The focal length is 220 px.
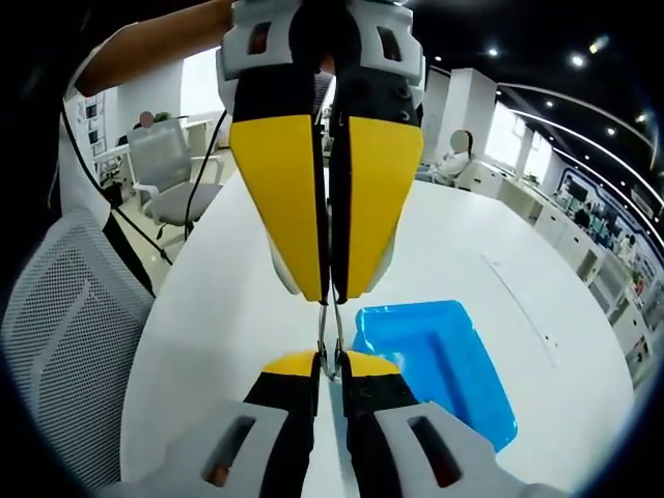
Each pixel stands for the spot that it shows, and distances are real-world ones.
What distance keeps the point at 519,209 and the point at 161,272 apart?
12.549ft

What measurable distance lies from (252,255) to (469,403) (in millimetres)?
333

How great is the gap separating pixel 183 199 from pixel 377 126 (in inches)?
54.79

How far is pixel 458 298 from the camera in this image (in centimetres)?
29.0

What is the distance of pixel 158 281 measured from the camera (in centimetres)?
102.2

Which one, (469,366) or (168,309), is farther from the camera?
(168,309)

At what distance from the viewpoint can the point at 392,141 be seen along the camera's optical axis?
48 millimetres

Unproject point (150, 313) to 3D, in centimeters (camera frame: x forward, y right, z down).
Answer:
(19.0, -22.3, 7.4)

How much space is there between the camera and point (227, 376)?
0.164 metres

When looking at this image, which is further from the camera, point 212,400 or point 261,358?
point 261,358

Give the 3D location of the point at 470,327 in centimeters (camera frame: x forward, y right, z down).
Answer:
(18.3, 13.8, 7.5)

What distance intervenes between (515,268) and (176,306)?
24.93 inches

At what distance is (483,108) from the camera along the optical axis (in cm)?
276.5

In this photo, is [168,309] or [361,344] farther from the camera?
[168,309]

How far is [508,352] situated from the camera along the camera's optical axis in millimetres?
211

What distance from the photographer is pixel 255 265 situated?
29.0cm

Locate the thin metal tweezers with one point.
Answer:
(337, 325)

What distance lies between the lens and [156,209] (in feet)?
2.849
